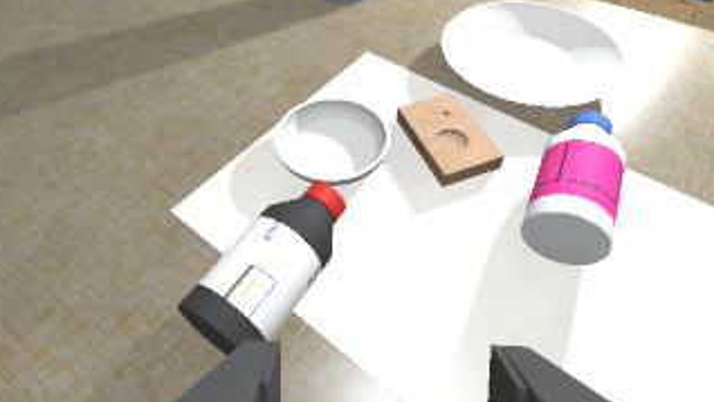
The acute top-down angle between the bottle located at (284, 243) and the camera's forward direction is 30 degrees.
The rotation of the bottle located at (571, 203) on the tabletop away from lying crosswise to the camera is 65 degrees.
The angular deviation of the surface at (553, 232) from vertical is 0 degrees.
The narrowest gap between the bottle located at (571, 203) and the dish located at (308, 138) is 108 millimetres.
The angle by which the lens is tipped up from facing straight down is 36 degrees.
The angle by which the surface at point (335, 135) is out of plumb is 90 degrees.
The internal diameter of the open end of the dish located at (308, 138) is 88 millimetres.
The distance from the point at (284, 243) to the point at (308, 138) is 145 millimetres.
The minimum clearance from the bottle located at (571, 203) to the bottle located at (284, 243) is 118 millimetres.
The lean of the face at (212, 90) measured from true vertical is 90 degrees.
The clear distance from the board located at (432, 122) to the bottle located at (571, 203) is 26 millimetres.
